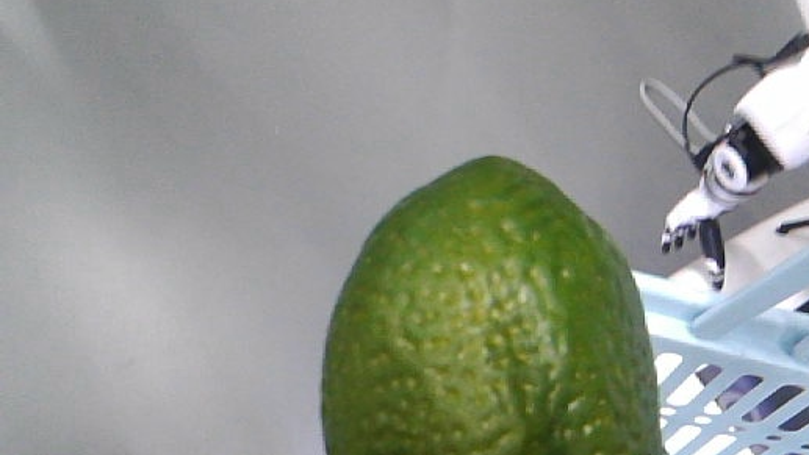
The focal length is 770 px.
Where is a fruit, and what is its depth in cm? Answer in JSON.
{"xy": [492, 433], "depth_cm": 10.2}
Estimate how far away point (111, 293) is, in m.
1.172
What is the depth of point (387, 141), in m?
1.446
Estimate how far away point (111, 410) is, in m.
1.091
